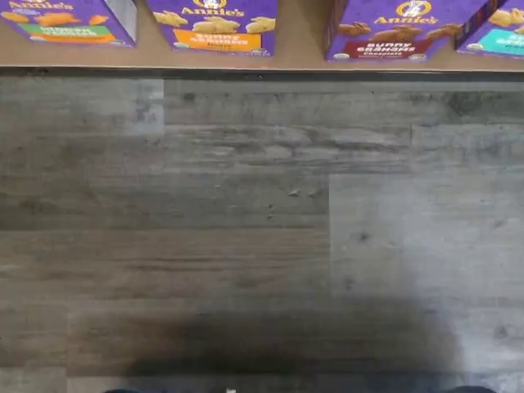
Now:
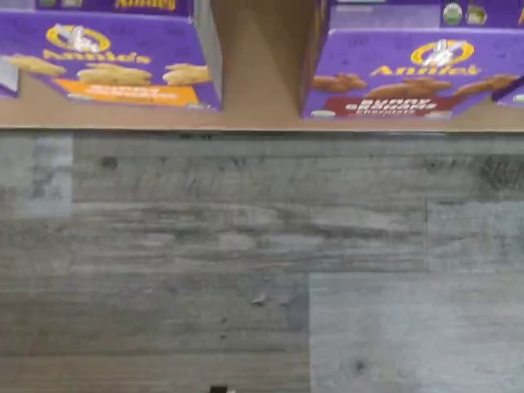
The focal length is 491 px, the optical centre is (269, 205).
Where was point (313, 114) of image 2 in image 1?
[334, 56]
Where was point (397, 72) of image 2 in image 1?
[389, 21]
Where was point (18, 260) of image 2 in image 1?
[127, 164]
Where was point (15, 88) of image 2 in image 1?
[134, 39]
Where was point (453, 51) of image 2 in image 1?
[419, 6]
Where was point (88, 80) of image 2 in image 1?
[197, 30]
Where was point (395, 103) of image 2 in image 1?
[389, 46]
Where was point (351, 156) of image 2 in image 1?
[359, 92]
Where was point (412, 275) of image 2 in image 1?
[400, 175]
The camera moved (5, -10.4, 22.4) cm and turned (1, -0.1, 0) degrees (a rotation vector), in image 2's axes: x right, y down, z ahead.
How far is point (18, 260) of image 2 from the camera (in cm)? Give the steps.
In image 1: (127, 164)
Lens distortion: small
With the camera's turn undone = (127, 164) rotated by (-1, 0.1, 0) degrees = (128, 173)
Disparity in x = 128 − 18 = 110 px
Pixels from centre = 128 − 269 = -141 px
Depth = (focal length × move right − pixels from centre × move ahead) / disparity = (491 × 5 − (-141) × 22.4) / 110 = (2455 − (-3158.4)) / 110 = 5613.4 / 110 = 51.0 cm
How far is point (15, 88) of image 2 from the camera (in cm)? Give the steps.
In image 1: (134, 39)
Lens distortion: small
With the camera's turn undone = (134, 39) rotated by (-1, 0.1, 0) degrees = (136, 49)
Disparity in x = 136 − 15 = 121 px
Pixels from centre = 136 − 269 = -133 px
Depth = (focal length × move right − pixels from centre × move ahead) / disparity = (491 × 5 − (-133) × 22.4) / 121 = (2455 − (-2979.2)) / 121 = 5434.2 / 121 = 44.9 cm
